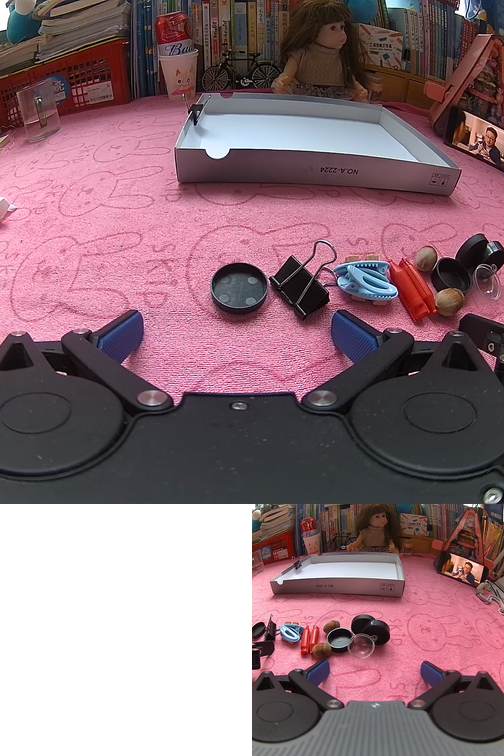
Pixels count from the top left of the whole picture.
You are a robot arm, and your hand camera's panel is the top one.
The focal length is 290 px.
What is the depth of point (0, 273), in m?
0.179
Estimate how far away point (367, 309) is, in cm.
16.6
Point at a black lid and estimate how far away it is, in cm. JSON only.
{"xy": [239, 288], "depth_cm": 17.3}
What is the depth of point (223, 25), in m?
0.490
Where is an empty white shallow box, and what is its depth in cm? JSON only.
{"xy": [303, 134], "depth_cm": 36.2}
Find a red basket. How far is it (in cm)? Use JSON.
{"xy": [86, 77], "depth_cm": 48.5}
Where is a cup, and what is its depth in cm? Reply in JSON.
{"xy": [180, 76], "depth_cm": 48.1}
